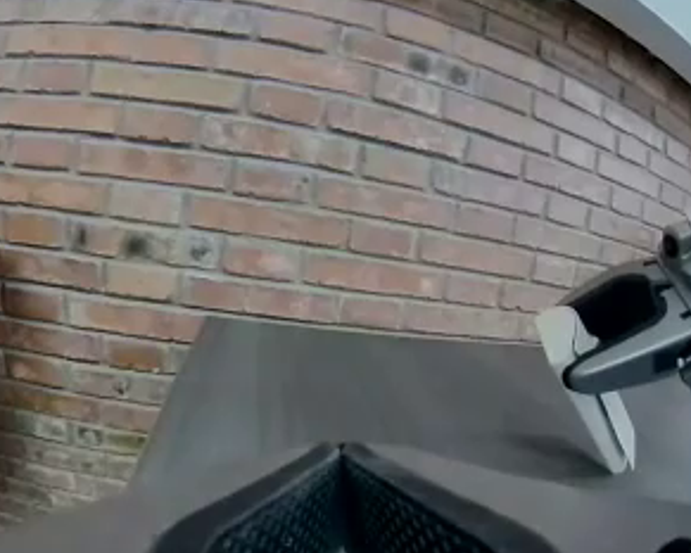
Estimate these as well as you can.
Query: What's the range from the camera to the spot at pixel (x=466, y=399)?
Result: 15.3 in
Query: Is it more than 40 in from the camera to the spot at pixel (x=91, y=426)? (Y/N)
Result: N
Query: Depth estimate for the spot at pixel (x=381, y=361), please.
Result: 18.1 in
Query: From where this photo was taken, how far away is the spot at pixel (x=371, y=229)?
Result: 21.6 in
Query: I need the actual distance from the spot at pixel (x=381, y=361) to the spot at pixel (x=371, y=229), not the on-screen one.
Result: 8.1 in
